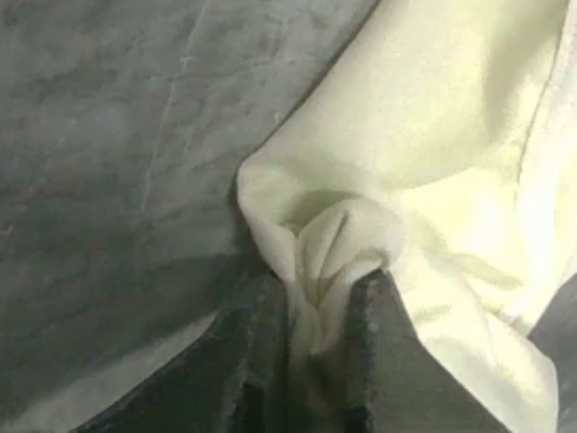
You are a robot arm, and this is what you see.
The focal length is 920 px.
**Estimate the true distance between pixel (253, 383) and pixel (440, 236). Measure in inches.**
I get 2.8 in.

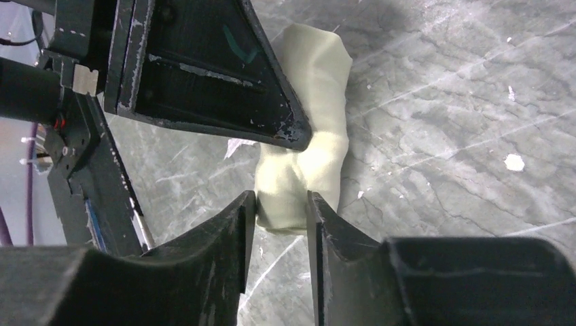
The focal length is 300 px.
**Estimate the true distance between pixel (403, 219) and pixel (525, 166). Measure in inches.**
I get 2.1 in.

